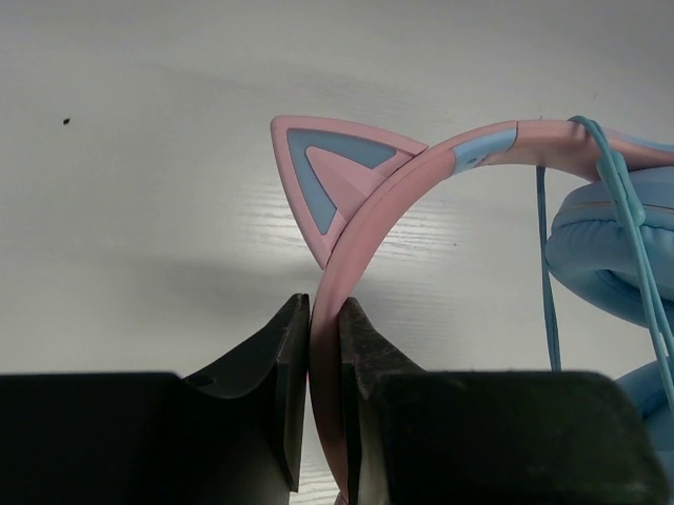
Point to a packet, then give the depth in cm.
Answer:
Not found.
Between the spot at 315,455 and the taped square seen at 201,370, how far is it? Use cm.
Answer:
No taped square in this image.
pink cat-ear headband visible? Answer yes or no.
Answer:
Yes.
